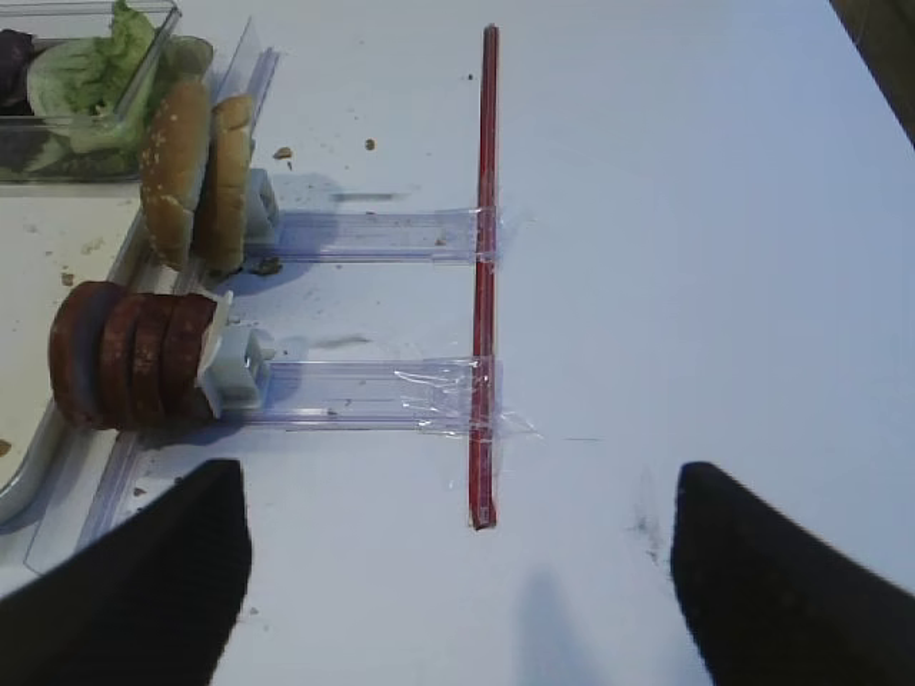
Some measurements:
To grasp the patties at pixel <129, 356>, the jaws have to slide left.
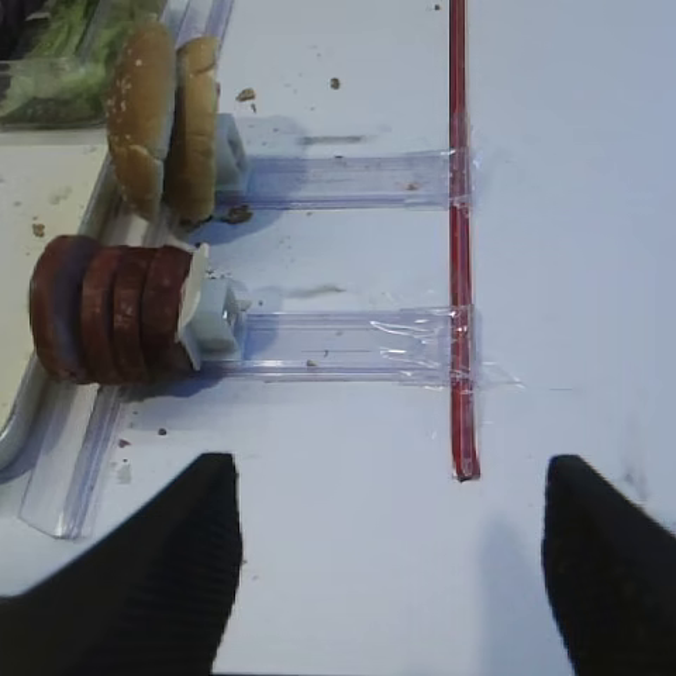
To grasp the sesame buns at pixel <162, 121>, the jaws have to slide left.
